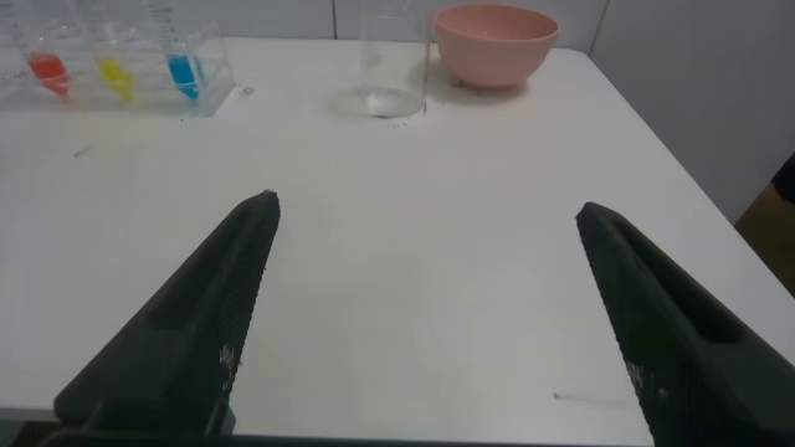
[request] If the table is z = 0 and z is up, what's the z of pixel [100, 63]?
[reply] Approximately 5.3 centimeters
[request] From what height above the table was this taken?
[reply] Approximately 21.5 centimeters
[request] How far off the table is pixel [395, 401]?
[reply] Approximately 0.0 centimeters
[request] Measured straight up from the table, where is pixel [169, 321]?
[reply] Approximately 14.9 centimeters
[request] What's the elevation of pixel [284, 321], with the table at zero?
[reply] Approximately 0.0 centimeters
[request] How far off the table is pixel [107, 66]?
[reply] Approximately 5.1 centimeters
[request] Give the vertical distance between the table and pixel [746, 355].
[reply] Approximately 15.0 centimeters
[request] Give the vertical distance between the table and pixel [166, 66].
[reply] Approximately 4.4 centimeters
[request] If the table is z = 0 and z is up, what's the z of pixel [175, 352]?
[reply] Approximately 15.1 centimeters
